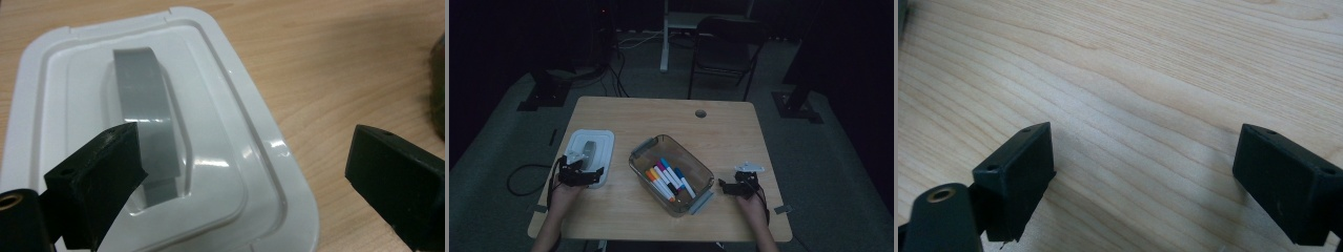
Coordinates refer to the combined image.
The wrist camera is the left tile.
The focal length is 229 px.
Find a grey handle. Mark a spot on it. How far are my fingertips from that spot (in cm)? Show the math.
Where the fingertips would meet: pixel (241, 141), depth ≈ 11.4 cm
Grey handle: pixel (144, 105), depth ≈ 12.3 cm
Forward = object depth - fingertip depth = 12.3 - 11.4 = 0.9 cm
Right of the fingertips ≈ -5.2 cm
Down from the fingertips ≈ -1.9 cm
Total distance = √(forward² + right² + down²) = √(0.9² + (-5.2)² + (-1.9)²) = 5.6 cm
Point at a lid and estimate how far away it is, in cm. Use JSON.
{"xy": [220, 105], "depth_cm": 17.8}
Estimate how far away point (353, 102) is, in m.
0.18
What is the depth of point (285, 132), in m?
0.17
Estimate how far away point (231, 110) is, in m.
0.18
